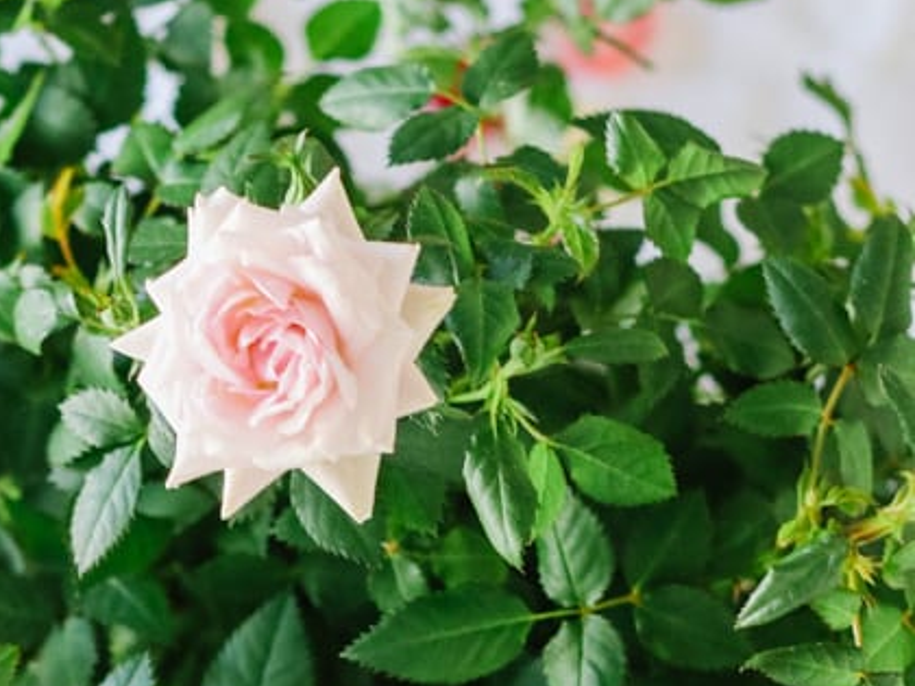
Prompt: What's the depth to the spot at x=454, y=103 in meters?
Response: ~0.607 meters

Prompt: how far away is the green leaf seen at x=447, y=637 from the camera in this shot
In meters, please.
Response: ~0.580 meters

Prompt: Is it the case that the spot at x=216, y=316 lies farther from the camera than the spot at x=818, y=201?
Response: no

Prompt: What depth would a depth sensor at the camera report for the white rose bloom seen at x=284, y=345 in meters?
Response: ~0.502 meters

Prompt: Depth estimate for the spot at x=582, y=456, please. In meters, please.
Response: ~0.568 meters

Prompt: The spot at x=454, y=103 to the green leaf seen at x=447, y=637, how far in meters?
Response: ~0.107 meters

